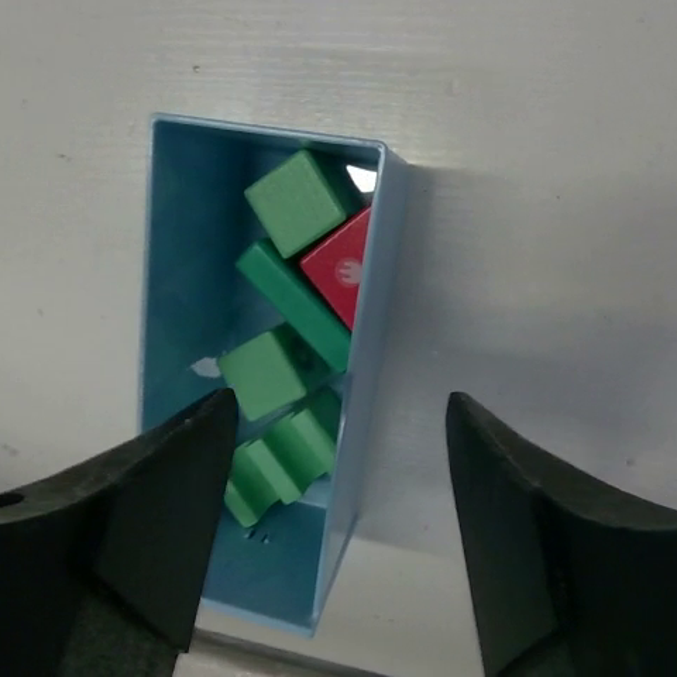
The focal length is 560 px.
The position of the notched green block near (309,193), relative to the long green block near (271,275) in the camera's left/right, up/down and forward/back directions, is 2 centimeters to the right, 3 centimeters up and 1 centimeter back.
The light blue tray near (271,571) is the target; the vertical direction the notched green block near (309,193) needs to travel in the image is down.
